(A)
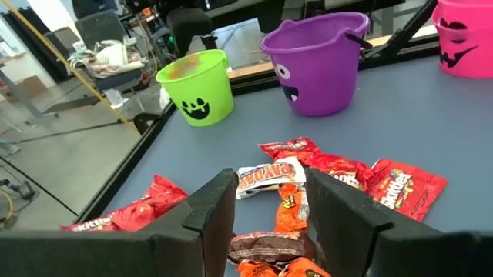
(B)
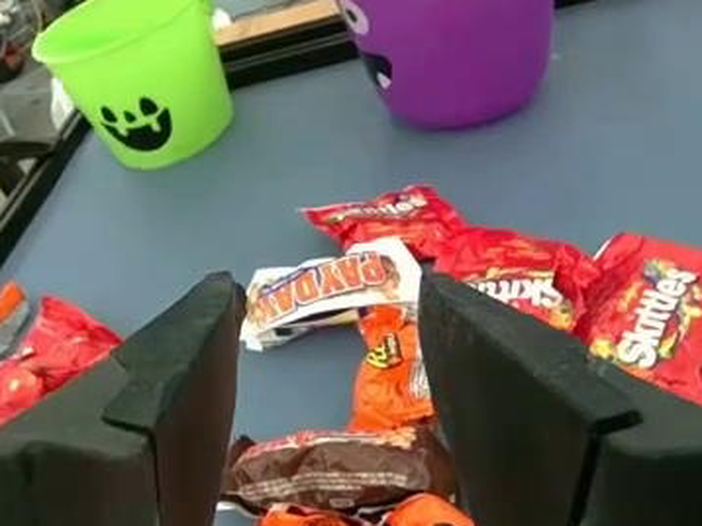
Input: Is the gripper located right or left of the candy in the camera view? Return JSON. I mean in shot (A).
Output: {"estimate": "left"}
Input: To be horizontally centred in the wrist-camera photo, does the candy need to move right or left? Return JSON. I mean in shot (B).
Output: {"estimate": "left"}
